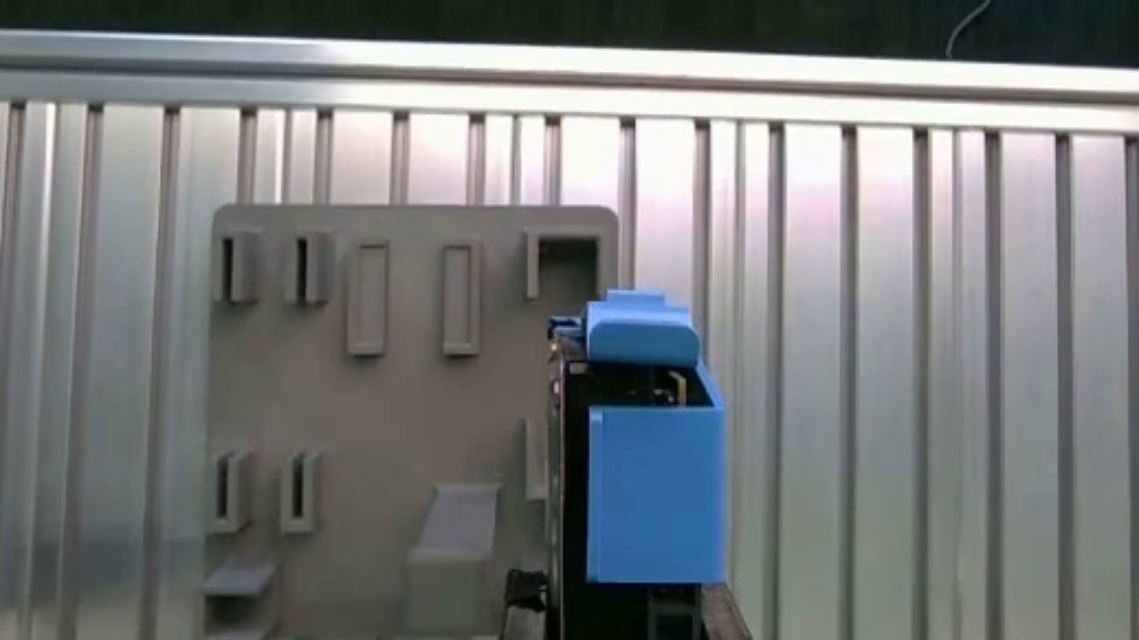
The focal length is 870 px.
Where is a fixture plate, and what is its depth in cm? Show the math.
Location: (414, 405)
Edge pixels: (401, 637), (415, 206)
Apparent size = sqrt((415 - 401)**2 + (637 - 206)**2) = 431 px
Actual size ~ 21.7 cm
Distance from the camera = focal length * actual size / apparent size = 870 * 21.7 / 431 = 43.8 cm
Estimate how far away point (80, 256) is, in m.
0.441
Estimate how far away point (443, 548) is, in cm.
30.8
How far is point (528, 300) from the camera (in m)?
0.440
